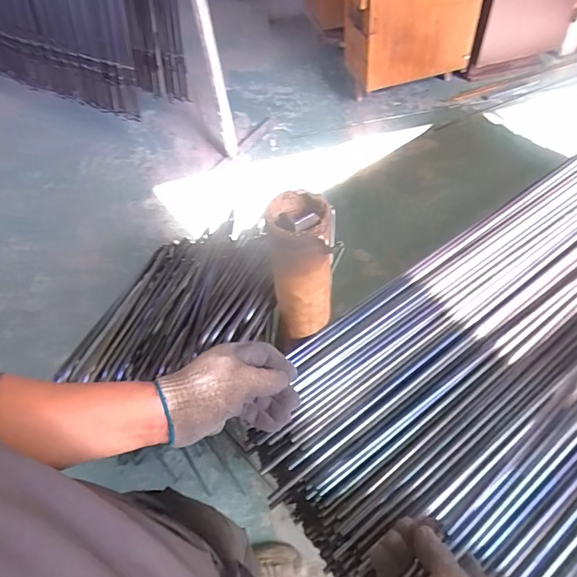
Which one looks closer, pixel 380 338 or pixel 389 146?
pixel 380 338

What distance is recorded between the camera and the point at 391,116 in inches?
91.33

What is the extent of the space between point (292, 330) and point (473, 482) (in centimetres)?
33.2

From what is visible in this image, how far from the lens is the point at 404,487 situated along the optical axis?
1.876 ft

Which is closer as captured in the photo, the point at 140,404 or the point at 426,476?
the point at 140,404

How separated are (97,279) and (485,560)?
1.824 metres

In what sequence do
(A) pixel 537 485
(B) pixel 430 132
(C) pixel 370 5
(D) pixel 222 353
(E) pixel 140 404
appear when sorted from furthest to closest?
1. (B) pixel 430 132
2. (C) pixel 370 5
3. (A) pixel 537 485
4. (D) pixel 222 353
5. (E) pixel 140 404

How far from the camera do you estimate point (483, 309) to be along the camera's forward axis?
710 mm

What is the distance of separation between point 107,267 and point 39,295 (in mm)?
294

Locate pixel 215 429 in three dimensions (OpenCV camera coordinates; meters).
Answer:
(-0.078, 0.150, 0.468)

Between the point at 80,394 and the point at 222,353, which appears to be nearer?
the point at 80,394

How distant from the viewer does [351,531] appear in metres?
0.539

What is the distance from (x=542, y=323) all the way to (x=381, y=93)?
6.704 feet

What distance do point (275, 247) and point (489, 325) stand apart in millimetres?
394

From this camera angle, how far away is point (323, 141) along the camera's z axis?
227.8 cm

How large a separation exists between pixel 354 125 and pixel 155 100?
1.132 metres

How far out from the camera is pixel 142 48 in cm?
216.6

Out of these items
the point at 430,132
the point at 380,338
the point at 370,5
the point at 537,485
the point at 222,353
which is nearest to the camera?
the point at 222,353

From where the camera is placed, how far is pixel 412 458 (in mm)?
594

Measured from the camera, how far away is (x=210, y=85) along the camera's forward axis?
6.327ft

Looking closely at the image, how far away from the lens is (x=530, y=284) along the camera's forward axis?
0.726 metres

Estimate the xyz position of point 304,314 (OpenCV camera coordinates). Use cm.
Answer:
(2.6, 3.9, 65.5)

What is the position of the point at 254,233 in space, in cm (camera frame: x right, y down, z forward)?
(-6.3, -10.7, 81.4)
